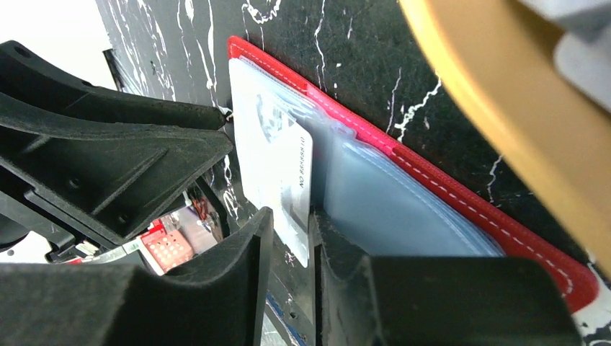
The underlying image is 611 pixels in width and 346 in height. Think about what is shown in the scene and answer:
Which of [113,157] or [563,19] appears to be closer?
[563,19]

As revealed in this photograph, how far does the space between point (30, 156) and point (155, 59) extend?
0.627ft

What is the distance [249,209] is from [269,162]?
0.365ft

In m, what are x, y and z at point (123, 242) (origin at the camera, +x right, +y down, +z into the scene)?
(-0.098, 0.036, 0.166)

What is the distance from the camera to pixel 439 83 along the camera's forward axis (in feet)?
0.26

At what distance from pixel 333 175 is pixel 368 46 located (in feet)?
0.16

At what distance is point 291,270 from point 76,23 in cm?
52.3

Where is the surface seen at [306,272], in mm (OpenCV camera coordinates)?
(0, 63, 204)

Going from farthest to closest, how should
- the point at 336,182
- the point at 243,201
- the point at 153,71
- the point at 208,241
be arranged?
the point at 208,241
the point at 153,71
the point at 243,201
the point at 336,182

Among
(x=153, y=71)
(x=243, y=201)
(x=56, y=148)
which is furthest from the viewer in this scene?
(x=153, y=71)

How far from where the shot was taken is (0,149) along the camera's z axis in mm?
128

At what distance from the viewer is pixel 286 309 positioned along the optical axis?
28.4 cm

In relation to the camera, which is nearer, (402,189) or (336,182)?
(402,189)

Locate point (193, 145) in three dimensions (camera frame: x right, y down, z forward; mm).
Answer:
(-61, -17, 169)

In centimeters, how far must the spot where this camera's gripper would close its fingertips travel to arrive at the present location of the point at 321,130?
5.1

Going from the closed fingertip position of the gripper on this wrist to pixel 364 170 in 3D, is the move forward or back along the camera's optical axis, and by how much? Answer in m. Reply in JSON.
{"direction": "back", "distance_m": 0.045}

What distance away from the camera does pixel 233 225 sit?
327 mm

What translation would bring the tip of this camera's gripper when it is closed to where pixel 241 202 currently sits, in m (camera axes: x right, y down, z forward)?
(-0.047, 0.005, 0.113)

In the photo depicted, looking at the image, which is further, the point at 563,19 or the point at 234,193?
the point at 234,193

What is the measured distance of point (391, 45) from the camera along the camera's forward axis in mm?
85

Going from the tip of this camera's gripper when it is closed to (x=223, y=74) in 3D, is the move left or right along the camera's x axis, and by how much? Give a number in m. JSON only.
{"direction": "left", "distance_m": 0.040}

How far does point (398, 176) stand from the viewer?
0.10 metres

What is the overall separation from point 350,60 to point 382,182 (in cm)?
4.0

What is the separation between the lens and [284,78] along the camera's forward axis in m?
0.13

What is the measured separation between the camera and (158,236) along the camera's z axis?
0.71 meters

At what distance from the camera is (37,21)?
1.470ft

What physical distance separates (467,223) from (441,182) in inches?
0.51
